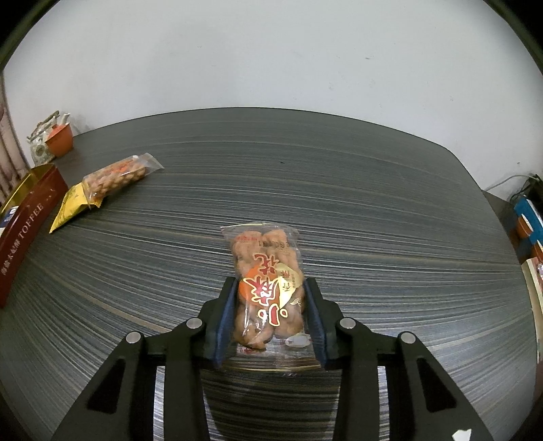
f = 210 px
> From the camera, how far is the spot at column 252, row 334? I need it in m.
0.097
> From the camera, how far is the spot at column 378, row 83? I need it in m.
0.278
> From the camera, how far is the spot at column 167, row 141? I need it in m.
0.269
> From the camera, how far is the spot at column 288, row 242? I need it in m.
0.138
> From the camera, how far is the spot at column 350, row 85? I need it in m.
0.295
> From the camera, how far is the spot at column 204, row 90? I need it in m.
0.331
